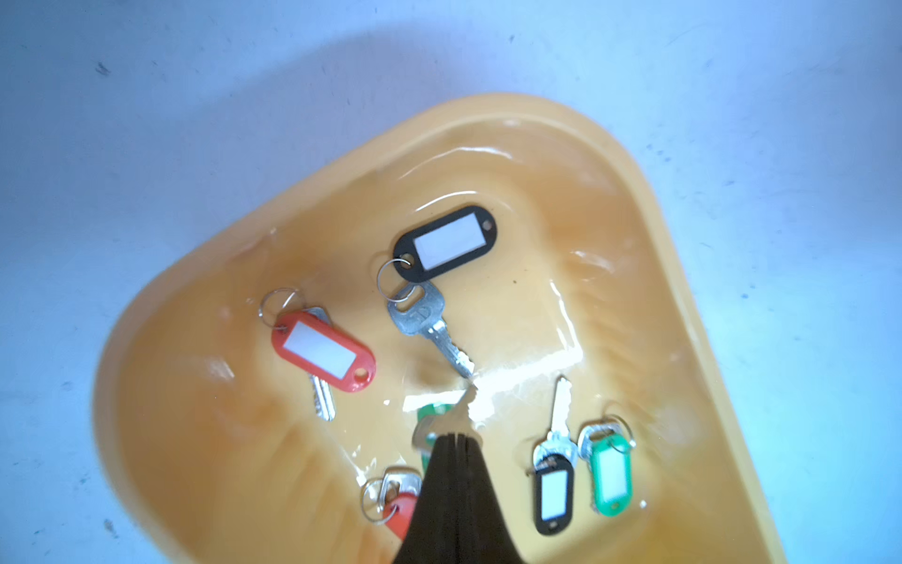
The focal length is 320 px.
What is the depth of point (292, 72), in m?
0.127
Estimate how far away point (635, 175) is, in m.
0.084
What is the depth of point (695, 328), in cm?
9.5
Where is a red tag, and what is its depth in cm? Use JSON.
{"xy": [308, 343], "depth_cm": 14.1}
